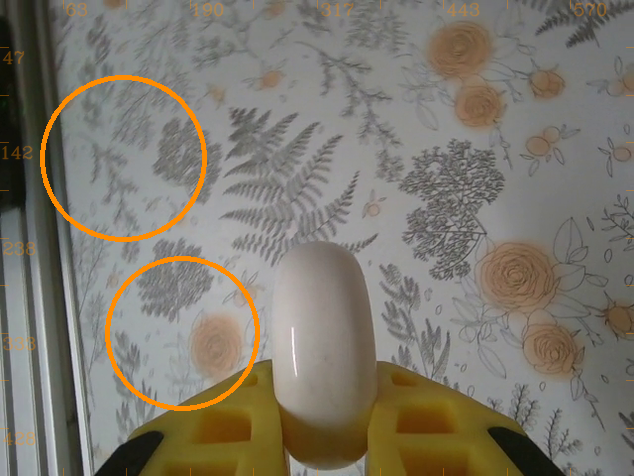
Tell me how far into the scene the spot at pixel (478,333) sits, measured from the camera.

219 mm.

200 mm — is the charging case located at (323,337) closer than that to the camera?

Yes.

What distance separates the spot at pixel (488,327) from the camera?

218 mm.

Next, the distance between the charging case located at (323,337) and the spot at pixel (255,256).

199 mm.

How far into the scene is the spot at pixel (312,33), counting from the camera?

279 mm.

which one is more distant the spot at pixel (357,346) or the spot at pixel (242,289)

The spot at pixel (242,289).

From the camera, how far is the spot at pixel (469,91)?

241 mm.

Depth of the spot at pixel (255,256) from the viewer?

264 mm.

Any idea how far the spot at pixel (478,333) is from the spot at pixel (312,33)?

232 mm.

